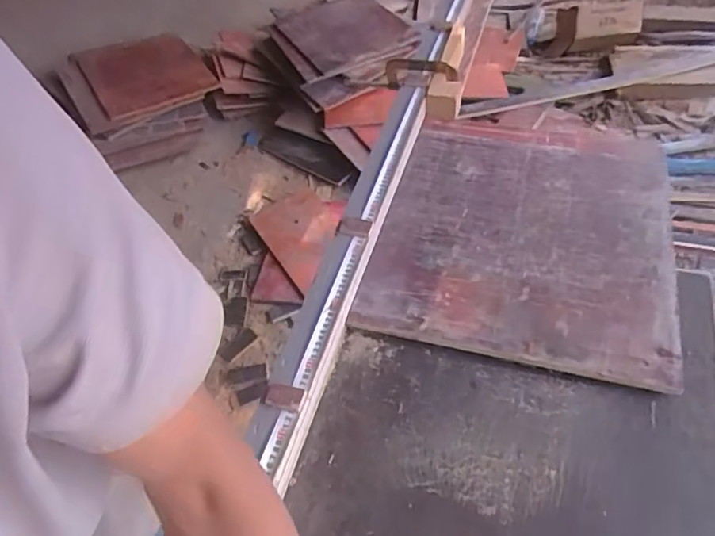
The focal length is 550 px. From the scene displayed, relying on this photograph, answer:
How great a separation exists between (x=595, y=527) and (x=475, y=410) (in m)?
0.189

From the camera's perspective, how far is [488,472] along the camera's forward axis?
68.2 centimetres

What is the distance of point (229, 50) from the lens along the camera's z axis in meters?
2.264

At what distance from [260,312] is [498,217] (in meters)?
1.008

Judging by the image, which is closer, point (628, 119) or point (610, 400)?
point (610, 400)

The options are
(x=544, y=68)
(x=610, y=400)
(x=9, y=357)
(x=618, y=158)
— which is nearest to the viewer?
(x=9, y=357)

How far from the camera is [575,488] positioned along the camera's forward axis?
660mm

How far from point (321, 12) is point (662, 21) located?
1505mm

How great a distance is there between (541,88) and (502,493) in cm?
199.2

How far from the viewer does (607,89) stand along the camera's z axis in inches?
84.48

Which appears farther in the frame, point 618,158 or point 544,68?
point 544,68

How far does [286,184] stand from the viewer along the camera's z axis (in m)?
2.070

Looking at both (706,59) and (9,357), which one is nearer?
(9,357)

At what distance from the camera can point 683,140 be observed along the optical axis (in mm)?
1953

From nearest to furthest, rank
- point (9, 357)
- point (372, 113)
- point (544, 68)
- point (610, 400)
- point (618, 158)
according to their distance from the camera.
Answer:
point (9, 357) → point (610, 400) → point (618, 158) → point (372, 113) → point (544, 68)

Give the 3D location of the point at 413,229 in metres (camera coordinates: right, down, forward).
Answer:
(0.093, -0.064, 0.921)

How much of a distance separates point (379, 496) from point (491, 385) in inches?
8.25

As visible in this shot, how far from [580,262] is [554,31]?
1923 millimetres

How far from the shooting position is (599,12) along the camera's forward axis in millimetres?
2260

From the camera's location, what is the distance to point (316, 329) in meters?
0.761

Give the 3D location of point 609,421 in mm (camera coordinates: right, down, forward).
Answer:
(323, 196, 705)

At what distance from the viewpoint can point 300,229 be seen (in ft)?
6.200

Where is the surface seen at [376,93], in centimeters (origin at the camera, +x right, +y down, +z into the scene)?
(6.9, -64.9, 205.7)
